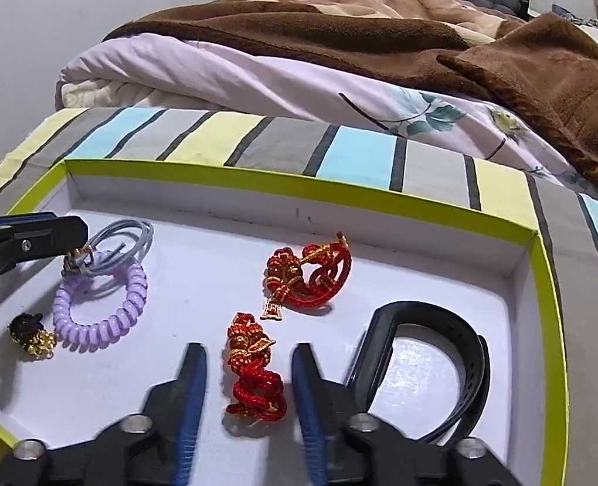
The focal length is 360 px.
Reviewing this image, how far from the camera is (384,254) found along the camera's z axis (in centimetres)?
17.6

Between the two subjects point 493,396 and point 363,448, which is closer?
point 363,448

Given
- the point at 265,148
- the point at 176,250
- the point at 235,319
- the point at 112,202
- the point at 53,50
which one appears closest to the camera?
the point at 235,319

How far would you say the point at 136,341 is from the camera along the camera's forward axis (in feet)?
0.468

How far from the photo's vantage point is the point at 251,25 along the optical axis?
0.539m

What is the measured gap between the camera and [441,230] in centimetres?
16.3

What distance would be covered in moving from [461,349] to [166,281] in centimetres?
13.8

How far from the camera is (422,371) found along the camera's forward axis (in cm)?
13.5

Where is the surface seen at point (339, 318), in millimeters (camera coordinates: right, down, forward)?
(18, 32, 152)

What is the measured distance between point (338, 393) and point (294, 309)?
0.066 m

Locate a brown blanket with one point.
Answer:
(542, 65)

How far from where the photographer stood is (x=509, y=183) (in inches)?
8.70

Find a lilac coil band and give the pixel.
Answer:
(99, 305)

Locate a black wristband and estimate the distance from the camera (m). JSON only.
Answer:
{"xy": [445, 329], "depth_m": 0.138}

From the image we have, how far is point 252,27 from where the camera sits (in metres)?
0.539

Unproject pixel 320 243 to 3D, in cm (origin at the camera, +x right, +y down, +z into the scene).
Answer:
(1.1, 0.0, 18.2)

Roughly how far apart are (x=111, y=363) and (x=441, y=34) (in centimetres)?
67.2

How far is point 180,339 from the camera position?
14.4 centimetres

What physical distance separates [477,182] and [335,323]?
0.480ft

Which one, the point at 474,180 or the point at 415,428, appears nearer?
the point at 415,428
